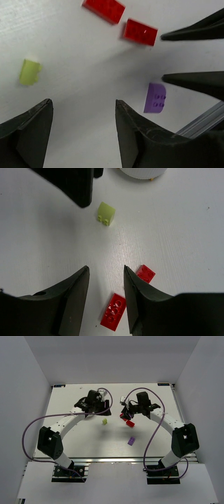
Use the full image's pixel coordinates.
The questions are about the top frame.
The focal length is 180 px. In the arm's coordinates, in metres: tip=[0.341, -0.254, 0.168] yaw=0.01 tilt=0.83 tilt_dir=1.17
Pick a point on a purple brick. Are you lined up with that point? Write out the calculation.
Purple brick: at (155, 97)
Where the gripper would land, going straight down: (49, 81)
Error right in the image ~ 0.203 m
Error up in the image ~ -0.041 m
Image right, in the arm's axes = (cos(yaw), sin(yaw)) = (cos(0.01), sin(0.01)) = (1.000, 0.010)
Image up, in the arm's axes = (-sin(yaw), cos(yaw)) = (-0.010, 1.000)
Move = error right * image right + error up * image up = 0.203 * (1.000, 0.010) + (-0.041) * (-0.010, 1.000) = (0.203, -0.039) m
Target = tip + move = (0.341, -0.254) + (0.203, -0.039) = (0.544, -0.293) m
Length of the move = sqrt(0.203**2 + (-0.039)**2) = 0.207 m
Lined up (within 0.02 m)? 0.207 >= 0.02, so no
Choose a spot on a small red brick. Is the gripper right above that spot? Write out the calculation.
Small red brick: at (140, 32)
Where the gripper would land, going straight down: (49, 81)
Error right in the image ~ 0.156 m
Error up in the image ~ 0.081 m
Image right, in the arm's axes = (cos(yaw), sin(yaw)) = (cos(0.01), sin(0.01)) = (1.000, 0.010)
Image up, in the arm's axes = (-sin(yaw), cos(yaw)) = (-0.010, 1.000)
Move = error right * image right + error up * image up = 0.156 * (1.000, 0.010) + 0.081 * (-0.010, 1.000) = (0.155, 0.083) m
Target = tip + move = (0.341, -0.254) + (0.155, 0.083) = (0.496, -0.171) m
Length of the move = sqrt(0.155**2 + 0.083**2) = 0.176 m
Lined up (within 0.02 m)? 0.176 >= 0.02, so no
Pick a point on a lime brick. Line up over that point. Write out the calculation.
Lime brick: at (30, 72)
Where the gripper would land, going straight down: (49, 81)
Error right in the image ~ -0.032 m
Error up in the image ~ 0.019 m
Image right, in the arm's axes = (cos(yaw), sin(yaw)) = (cos(0.01), sin(0.01)) = (1.000, 0.010)
Image up, in the arm's axes = (-sin(yaw), cos(yaw)) = (-0.010, 1.000)
Move = error right * image right + error up * image up = -0.032 * (1.000, 0.010) + 0.019 * (-0.010, 1.000) = (-0.032, 0.019) m
Target = tip + move = (0.341, -0.254) + (-0.032, 0.019) = (0.309, -0.235) m
Length of the move = sqrt((-0.032)**2 + 0.019**2) = 0.037 m
Lined up to begin with (within 0.02 m)? 0.037 >= 0.02, so no
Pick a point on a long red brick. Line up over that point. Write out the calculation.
Long red brick: at (104, 4)
Where the gripper would land, going straight down: (49, 81)
Error right in the image ~ 0.082 m
Error up in the image ~ 0.119 m
Image right, in the arm's axes = (cos(yaw), sin(yaw)) = (cos(0.01), sin(0.01)) = (1.000, 0.010)
Image up, in the arm's axes = (-sin(yaw), cos(yaw)) = (-0.010, 1.000)
Move = error right * image right + error up * image up = 0.082 * (1.000, 0.010) + 0.119 * (-0.010, 1.000) = (0.081, 0.120) m
Target = tip + move = (0.341, -0.254) + (0.081, 0.120) = (0.422, -0.134) m
Length of the move = sqrt(0.081**2 + 0.120**2) = 0.145 m
Lined up to begin with (within 0.02 m)? 0.145 >= 0.02, so no
